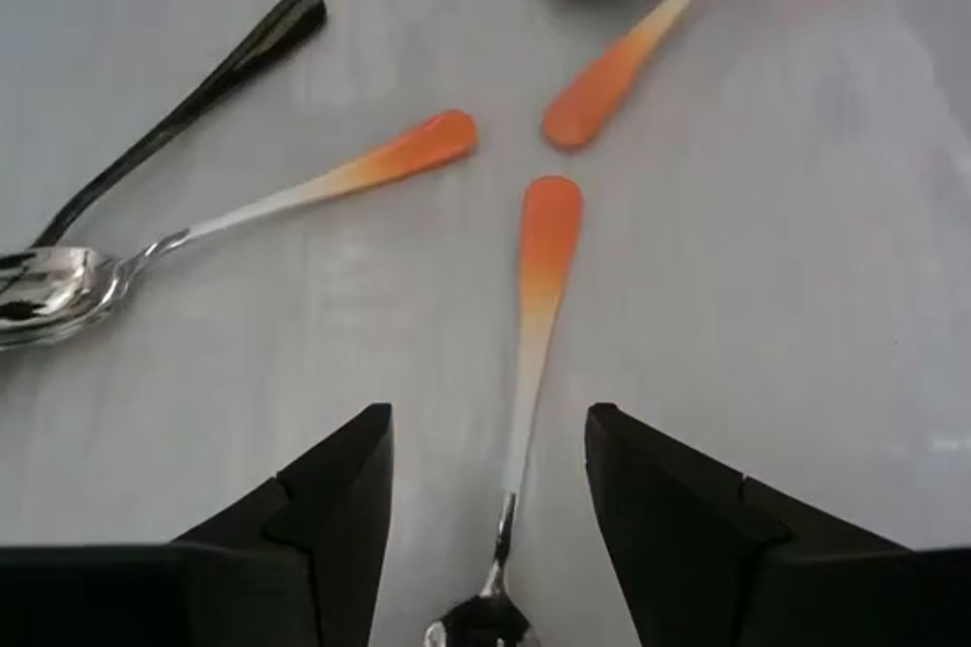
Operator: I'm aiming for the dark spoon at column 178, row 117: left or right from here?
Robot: left
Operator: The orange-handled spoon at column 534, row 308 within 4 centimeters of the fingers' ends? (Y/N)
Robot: N
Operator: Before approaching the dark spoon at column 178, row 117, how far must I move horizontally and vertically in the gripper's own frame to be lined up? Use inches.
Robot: Left 3.8 inches, up 2.2 inches.
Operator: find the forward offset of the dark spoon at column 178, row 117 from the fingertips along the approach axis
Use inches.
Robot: About 4.3 inches.
